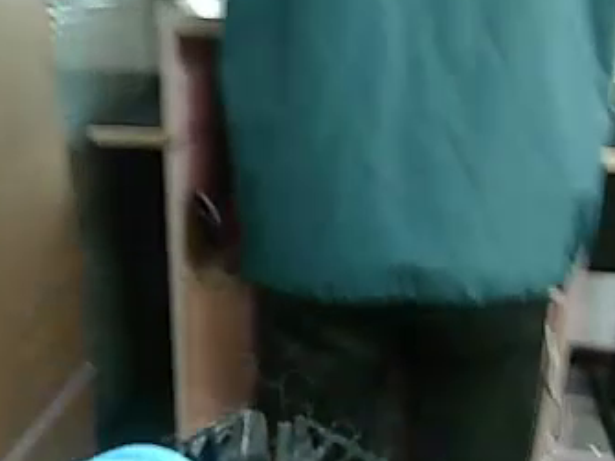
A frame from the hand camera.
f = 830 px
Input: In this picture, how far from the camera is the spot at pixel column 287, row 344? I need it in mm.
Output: 917
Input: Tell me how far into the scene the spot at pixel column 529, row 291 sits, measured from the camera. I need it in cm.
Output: 83.2
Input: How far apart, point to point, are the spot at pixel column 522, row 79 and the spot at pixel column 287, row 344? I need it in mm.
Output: 373
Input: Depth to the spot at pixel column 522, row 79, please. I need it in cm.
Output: 76.2
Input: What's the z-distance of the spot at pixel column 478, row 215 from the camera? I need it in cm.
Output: 79.5
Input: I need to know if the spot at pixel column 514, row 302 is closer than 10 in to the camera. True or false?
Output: false
